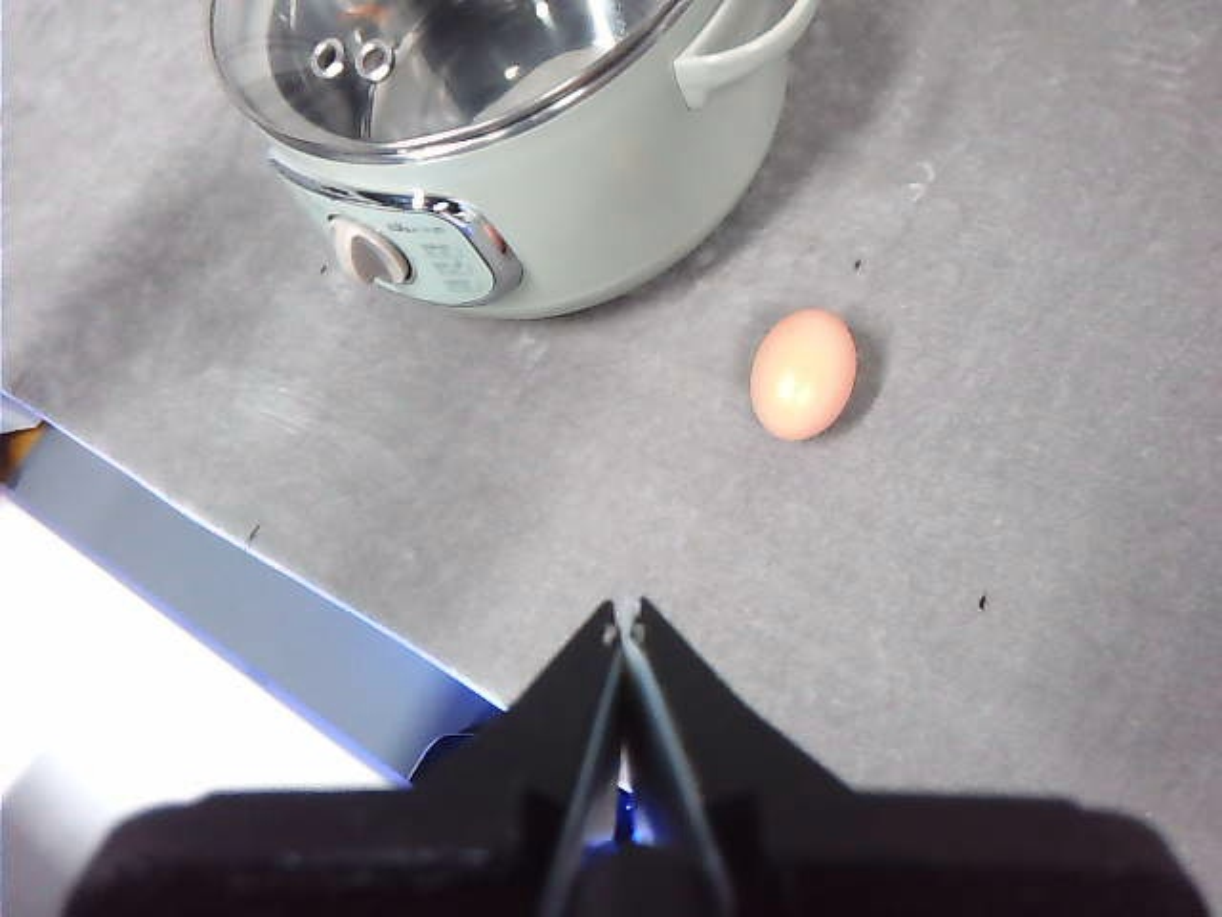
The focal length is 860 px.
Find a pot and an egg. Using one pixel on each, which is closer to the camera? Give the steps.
Pot: pixel (493, 157), depth ≈ 32.2 cm
Egg: pixel (804, 367), depth ≈ 35.8 cm
Depths: 32.2 < 35.8
Closer to the camera: pot
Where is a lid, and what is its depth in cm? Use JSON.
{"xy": [333, 104], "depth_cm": 42.8}
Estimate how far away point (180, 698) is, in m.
0.42
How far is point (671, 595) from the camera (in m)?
0.38
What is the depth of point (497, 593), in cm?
39.8
